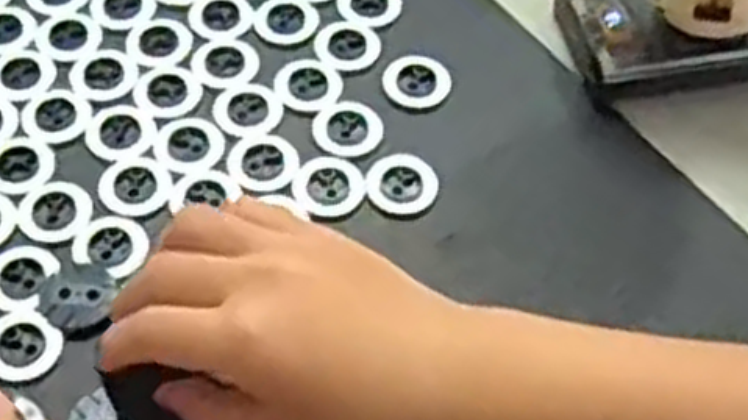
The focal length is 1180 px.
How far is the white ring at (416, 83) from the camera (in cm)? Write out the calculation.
Endpoints: (381, 83), (452, 83)
Physical size ≈ 3.0 cm
Size in pixels = 452 - 381 = 71 px
Depth = focal length × physical size / size in pixels = 1180 × 3.0 / 71 = 49.9 cm
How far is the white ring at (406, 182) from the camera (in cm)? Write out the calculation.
Endpoints: (365, 184), (439, 184)
Physical size ≈ 3.0 cm
Size in pixels = 439 - 365 = 74 px
Depth = focal length × physical size / size in pixels = 1180 × 3.0 / 74 = 47.8 cm
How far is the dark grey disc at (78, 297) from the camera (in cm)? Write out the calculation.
Endpoints: (38, 293), (117, 293)
Physical size ≈ 2.9 cm
Size in pixels = 117 - 38 = 79 px
Depth = focal length × physical size / size in pixels = 1180 × 2.9 / 79 = 43.3 cm
